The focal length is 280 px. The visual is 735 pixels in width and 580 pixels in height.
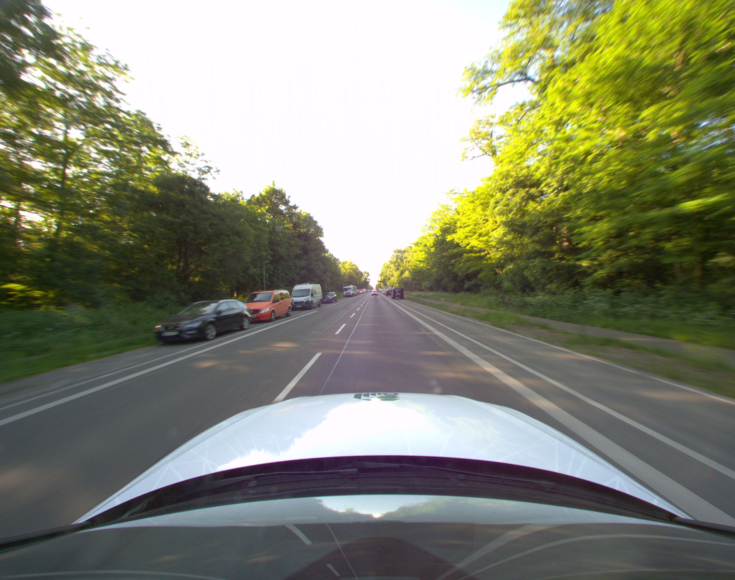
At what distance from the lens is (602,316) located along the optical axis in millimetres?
10956

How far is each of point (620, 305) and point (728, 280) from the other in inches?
111

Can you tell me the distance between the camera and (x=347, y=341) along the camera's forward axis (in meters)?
8.25

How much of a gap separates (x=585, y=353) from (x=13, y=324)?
1812 cm

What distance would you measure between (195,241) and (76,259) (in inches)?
234

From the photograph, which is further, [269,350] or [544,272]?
[544,272]

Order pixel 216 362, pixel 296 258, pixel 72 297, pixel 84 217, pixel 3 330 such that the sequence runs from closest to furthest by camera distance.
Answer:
pixel 216 362 → pixel 3 330 → pixel 72 297 → pixel 84 217 → pixel 296 258

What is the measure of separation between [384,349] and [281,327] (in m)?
7.13

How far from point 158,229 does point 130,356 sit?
11800 mm

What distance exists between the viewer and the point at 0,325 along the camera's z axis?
9.83m

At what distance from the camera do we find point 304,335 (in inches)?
381

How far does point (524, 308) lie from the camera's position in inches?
674

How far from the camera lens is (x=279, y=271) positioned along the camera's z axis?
117 feet

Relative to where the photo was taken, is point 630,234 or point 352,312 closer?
point 630,234

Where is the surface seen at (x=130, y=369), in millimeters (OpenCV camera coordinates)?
(-5497, 1814, 6231)

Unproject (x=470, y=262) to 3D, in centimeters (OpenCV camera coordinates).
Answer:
(1011, -266, 2856)

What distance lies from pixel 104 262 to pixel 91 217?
412 centimetres

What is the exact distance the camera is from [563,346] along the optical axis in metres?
7.32

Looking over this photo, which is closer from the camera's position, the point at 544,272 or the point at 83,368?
the point at 83,368

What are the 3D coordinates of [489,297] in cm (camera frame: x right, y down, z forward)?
(903, 70, 2116)

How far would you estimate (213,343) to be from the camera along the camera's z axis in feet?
29.8

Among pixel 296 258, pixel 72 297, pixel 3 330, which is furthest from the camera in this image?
pixel 296 258

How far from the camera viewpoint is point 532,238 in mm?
18742
